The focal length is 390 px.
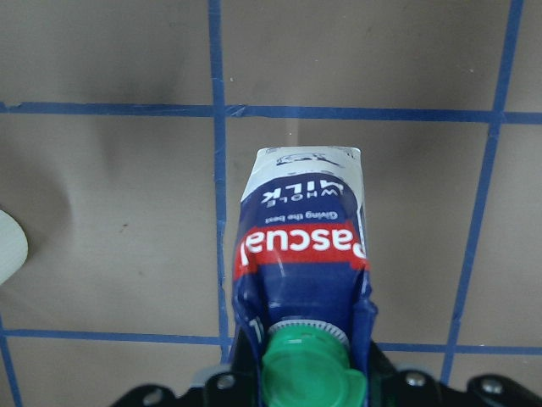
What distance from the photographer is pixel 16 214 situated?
0.38 meters

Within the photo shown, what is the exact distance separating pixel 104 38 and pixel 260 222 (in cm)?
25.6

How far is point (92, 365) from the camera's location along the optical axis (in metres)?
0.43

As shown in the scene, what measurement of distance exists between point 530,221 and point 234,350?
340mm

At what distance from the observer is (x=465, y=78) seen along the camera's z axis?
1.062 ft

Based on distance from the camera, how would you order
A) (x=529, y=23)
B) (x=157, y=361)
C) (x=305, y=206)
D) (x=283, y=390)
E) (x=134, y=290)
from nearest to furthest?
1. (x=283, y=390)
2. (x=305, y=206)
3. (x=529, y=23)
4. (x=134, y=290)
5. (x=157, y=361)

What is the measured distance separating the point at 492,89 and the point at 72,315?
45.6 centimetres

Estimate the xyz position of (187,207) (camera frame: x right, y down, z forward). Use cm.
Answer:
(-8.0, 0.3, 36.9)

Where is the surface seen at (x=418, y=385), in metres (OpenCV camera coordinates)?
(0.040, 0.050, 0.109)

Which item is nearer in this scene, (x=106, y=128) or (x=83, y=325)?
(x=106, y=128)

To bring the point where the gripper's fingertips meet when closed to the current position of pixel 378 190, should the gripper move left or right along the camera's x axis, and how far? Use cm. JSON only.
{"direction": "right", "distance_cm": 8.4}

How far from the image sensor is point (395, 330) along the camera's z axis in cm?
40.5

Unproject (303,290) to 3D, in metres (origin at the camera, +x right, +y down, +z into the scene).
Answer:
(0.011, 0.031, 0.141)

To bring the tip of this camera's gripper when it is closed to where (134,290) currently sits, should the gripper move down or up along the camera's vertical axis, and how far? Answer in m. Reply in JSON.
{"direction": "down", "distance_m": 0.031}

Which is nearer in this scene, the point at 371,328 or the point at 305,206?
the point at 371,328

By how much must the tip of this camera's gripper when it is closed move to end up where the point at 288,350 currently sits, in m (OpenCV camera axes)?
(-0.007, -0.009, -0.029)

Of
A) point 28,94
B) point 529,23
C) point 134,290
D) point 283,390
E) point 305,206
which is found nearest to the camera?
point 283,390

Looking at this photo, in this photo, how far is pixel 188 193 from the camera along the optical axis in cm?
36.5

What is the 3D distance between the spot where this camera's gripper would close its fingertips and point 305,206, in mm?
56

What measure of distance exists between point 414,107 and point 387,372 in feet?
0.88

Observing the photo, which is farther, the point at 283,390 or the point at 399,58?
the point at 399,58

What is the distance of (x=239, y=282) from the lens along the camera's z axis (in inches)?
5.73

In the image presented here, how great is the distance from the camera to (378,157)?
1.140ft

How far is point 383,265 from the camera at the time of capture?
1.252 feet

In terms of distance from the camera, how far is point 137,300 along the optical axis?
404 millimetres

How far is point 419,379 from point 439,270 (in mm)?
296
